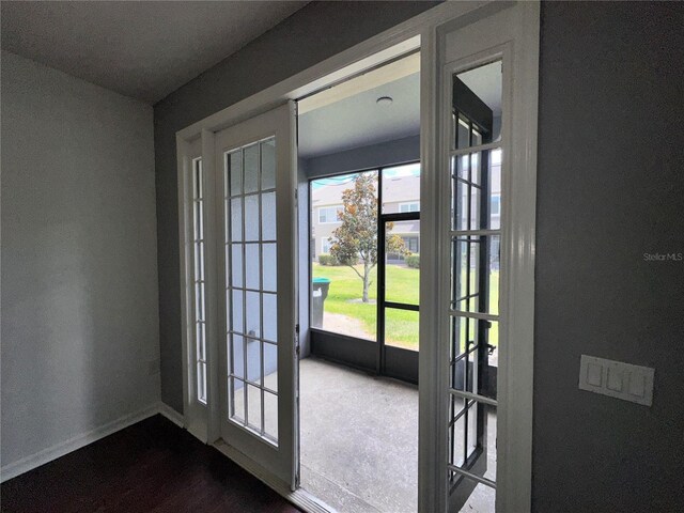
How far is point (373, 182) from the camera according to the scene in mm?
3768

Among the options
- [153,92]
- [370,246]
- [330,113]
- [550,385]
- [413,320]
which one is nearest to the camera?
[550,385]

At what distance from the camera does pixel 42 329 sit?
198 centimetres

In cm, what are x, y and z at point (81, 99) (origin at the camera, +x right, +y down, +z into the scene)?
(-187, -112, 213)

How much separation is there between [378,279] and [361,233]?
818 mm

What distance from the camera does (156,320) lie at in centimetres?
258

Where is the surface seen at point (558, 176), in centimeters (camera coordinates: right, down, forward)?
(67, -25, 92)

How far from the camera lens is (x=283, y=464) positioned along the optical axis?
1.81 metres

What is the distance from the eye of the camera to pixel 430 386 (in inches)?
45.9

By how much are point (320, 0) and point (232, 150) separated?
3.36 ft

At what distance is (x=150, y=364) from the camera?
100 inches

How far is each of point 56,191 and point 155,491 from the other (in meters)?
2.03

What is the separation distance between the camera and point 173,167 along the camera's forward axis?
2.37m

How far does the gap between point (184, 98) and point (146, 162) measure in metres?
0.66

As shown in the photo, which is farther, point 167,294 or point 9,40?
point 167,294

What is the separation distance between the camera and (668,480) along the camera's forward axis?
803 millimetres

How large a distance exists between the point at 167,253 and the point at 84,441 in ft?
4.79

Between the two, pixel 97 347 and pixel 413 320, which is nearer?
pixel 97 347

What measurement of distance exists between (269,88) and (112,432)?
275 cm

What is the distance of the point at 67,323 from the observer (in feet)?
6.86

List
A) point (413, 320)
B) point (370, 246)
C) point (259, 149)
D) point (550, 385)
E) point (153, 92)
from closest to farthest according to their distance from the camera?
point (550, 385), point (259, 149), point (153, 92), point (413, 320), point (370, 246)

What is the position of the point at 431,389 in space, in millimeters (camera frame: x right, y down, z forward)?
(350, 522, 1166)

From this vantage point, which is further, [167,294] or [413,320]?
[413,320]
